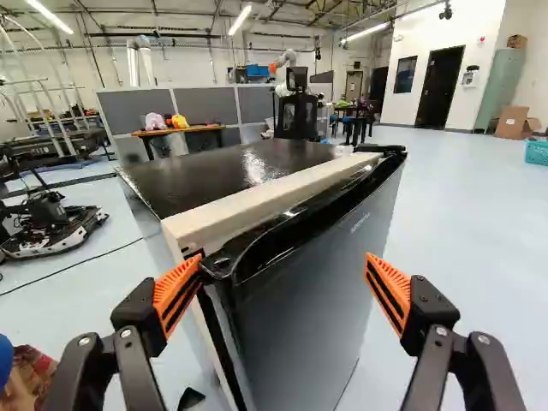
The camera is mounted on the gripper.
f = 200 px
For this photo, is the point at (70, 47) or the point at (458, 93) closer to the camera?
The point at (70, 47).
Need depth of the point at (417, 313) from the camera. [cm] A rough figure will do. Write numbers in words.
Eleven centimetres.
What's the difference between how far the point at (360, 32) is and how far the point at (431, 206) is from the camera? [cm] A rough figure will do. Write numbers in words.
Four hundred forty-seven centimetres.
